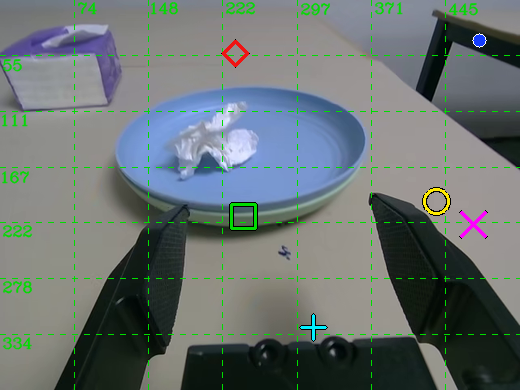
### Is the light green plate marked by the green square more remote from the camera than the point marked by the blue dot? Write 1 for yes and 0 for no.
0

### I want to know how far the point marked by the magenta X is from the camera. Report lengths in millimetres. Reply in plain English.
It's about 255 mm away.

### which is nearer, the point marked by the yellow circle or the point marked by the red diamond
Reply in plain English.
The point marked by the yellow circle is closest.

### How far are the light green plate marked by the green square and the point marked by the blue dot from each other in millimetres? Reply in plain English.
Somewhere around 732 mm.

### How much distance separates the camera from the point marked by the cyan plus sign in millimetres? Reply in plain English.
Roughly 183 mm.

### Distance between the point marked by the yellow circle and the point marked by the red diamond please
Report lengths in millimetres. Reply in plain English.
Close to 473 mm.

